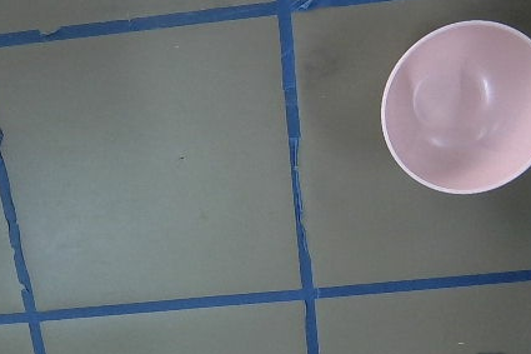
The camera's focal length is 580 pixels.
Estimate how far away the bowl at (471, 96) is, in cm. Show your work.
Actual size ≈ 11.8 cm
Opposite edges: (469, 21), (469, 193)
Size in the image = 193 - 21 = 172 px
Distance = focal length * actual size / size in the image = 580 * 11.8 / 172 = 39.8 cm
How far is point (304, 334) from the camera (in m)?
0.50
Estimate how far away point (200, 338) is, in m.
0.51
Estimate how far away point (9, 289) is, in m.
0.50
